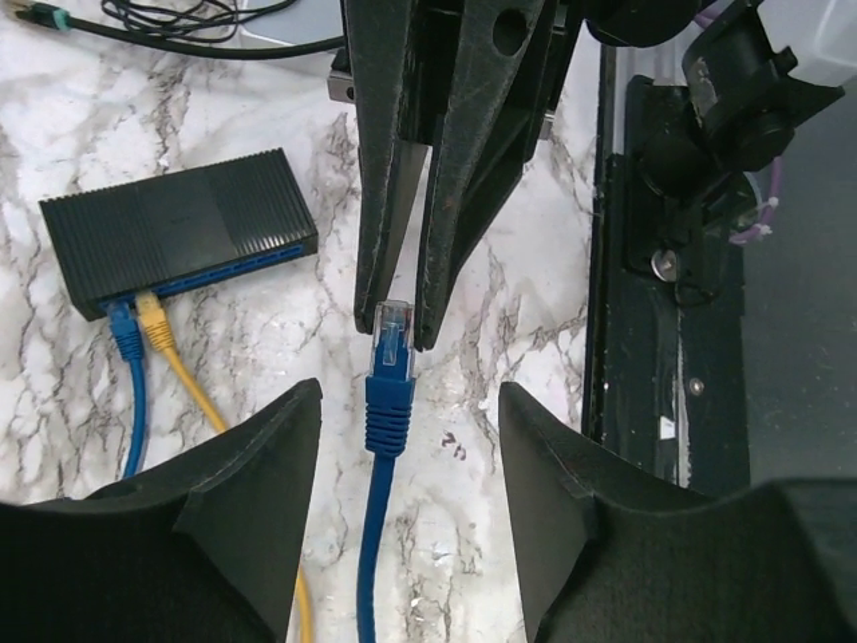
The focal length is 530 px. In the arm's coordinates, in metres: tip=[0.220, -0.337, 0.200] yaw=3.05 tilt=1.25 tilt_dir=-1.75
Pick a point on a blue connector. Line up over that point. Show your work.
Blue connector: pixel (391, 374)
Going straight down, the gripper lands at: (409, 394)
Gap right in the image ≈ -0.006 m
Gap up in the image ≈ 0.004 m
Image right, in the arm's axes = (cos(yaw), sin(yaw)) = (cos(3.05), sin(3.05)) = (-0.996, 0.091)
Image up, in the arm's axes = (-sin(yaw), cos(yaw)) = (-0.091, -0.996)
Move = gap right × image right + gap up × image up = -0.006 × (-0.996, 0.091) + 0.004 × (-0.091, -0.996) = (0.006, -0.005) m
Target = tip + move = (0.220, -0.337) + (0.006, -0.005) = (0.226, -0.342) m
Distance to move = √(0.006² + (-0.005)²) = 0.008 m
Lined up before moving (within 0.02 m)? 0.008 < 0.02, so yes
